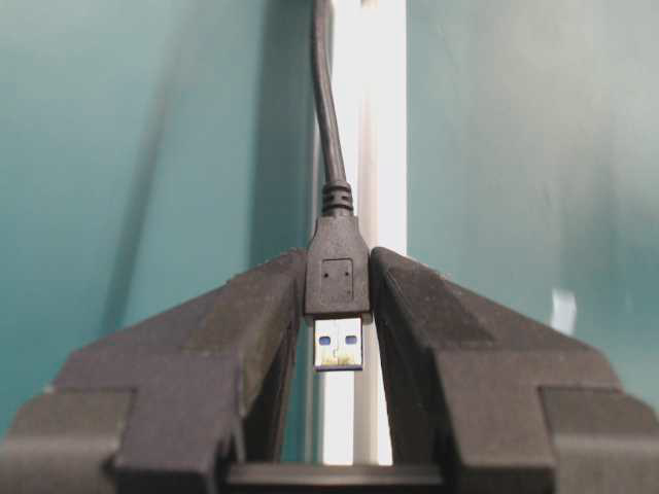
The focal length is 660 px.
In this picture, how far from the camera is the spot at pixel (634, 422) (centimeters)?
8.5
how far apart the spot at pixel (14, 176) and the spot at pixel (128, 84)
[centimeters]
5.5
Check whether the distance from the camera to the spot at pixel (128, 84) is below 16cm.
no
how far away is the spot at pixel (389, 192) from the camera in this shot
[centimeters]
25.3
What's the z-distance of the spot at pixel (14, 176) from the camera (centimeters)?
23.3
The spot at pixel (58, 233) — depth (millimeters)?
231
